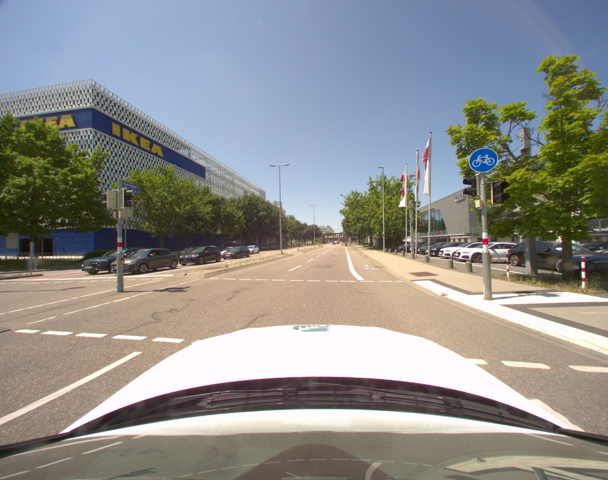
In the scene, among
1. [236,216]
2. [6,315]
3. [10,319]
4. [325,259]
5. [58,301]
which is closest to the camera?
[10,319]

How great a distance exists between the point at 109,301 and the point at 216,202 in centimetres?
3968

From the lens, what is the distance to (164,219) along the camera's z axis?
106 ft

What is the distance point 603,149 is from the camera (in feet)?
18.8

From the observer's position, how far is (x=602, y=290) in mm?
5818

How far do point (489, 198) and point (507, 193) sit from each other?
84.9 inches

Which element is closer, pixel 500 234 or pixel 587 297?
pixel 587 297

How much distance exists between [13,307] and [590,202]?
14.6 m

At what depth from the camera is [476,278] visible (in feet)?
26.8

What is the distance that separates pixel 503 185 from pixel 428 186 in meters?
9.95

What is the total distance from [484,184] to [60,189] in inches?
1299

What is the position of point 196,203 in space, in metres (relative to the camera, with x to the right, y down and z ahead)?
(-16.95, -5.26, 34.38)

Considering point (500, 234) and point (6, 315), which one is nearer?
point (6, 315)

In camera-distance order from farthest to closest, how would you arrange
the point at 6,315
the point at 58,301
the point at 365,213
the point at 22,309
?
the point at 365,213, the point at 58,301, the point at 22,309, the point at 6,315

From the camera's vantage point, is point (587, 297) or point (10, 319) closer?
point (10, 319)

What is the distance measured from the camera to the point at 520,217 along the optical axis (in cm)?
757

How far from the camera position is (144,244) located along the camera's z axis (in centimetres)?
4708

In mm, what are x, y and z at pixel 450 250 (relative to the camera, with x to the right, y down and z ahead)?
(11101, 888, 17700)

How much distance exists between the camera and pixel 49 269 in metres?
20.7

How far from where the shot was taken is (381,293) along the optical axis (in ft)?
21.7

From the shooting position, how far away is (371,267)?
13731 mm

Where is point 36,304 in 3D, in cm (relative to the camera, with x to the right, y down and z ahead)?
(-726, 173, 607)

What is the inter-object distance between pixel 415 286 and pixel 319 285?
10.5 ft
